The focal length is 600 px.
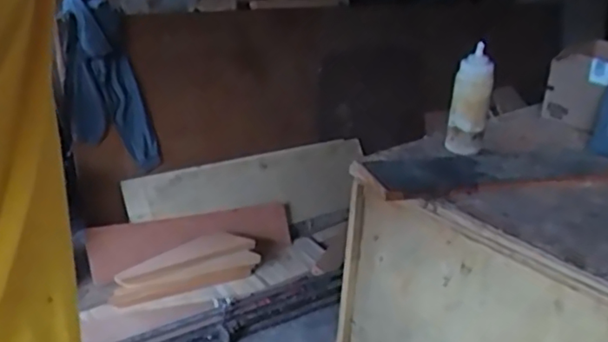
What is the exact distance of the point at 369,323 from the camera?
1.159 metres

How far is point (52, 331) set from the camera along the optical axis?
241mm

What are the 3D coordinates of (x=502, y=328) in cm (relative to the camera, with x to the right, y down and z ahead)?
(31.0, 24.6, 94.1)

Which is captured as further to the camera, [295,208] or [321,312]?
[295,208]

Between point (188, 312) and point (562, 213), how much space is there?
1.186 meters

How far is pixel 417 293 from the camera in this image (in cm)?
105.3

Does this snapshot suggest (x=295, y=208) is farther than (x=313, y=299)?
Yes

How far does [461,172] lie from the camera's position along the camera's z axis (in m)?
1.012

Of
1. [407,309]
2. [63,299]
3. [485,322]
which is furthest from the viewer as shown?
[407,309]

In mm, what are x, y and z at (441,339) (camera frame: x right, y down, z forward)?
(238, 292, 1040)

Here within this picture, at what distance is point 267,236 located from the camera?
2.012 m

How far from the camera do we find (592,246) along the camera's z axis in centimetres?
85.8

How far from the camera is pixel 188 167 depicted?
1983 mm

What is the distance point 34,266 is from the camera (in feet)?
0.772

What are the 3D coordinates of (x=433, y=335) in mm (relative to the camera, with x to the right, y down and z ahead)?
(227, 288, 1053)

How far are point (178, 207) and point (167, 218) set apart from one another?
0.050 meters

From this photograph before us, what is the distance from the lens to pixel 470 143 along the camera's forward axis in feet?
3.465

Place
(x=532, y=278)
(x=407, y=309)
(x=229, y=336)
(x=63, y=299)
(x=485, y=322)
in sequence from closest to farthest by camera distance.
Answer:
(x=63, y=299) < (x=532, y=278) < (x=485, y=322) < (x=407, y=309) < (x=229, y=336)

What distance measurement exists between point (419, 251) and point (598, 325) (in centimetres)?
28.8

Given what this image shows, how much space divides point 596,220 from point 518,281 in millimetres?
180

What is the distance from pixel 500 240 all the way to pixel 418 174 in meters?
0.174

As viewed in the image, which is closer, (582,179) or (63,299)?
(63,299)

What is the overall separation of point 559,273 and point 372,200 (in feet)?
1.100
